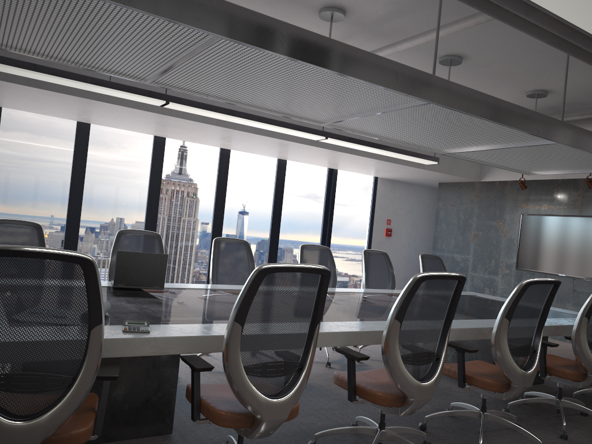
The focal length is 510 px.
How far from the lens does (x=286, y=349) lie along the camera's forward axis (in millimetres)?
2445

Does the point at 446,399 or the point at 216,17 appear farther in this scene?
the point at 446,399

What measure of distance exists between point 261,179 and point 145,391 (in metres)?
6.48

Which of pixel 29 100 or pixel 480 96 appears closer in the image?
pixel 480 96

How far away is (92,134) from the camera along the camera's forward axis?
25.1ft

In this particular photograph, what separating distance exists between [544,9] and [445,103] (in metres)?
0.83

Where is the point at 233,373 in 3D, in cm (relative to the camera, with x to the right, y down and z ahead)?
(-27, 66, 224)

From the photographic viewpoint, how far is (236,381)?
224 centimetres

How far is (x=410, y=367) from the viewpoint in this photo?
9.45 ft

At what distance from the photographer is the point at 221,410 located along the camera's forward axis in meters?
2.31

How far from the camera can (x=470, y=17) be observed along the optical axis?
417 cm

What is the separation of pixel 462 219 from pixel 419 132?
216 inches

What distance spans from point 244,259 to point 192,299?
1501 mm

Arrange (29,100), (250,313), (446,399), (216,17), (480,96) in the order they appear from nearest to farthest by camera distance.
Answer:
1. (250,313)
2. (216,17)
3. (480,96)
4. (446,399)
5. (29,100)

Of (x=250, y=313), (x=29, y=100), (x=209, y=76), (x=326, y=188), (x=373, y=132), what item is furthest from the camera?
(x=326, y=188)

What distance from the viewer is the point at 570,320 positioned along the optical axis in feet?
14.9

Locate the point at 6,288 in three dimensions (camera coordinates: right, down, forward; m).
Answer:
(-1.03, 0.24, 1.82)

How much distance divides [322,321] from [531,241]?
6.33 m

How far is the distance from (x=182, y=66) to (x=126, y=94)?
1.81 m

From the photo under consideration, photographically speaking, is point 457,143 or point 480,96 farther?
point 457,143

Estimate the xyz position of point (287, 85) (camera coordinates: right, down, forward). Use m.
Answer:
(-0.06, -0.96, 3.61)

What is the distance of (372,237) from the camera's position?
1059cm

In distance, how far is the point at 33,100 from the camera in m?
6.19
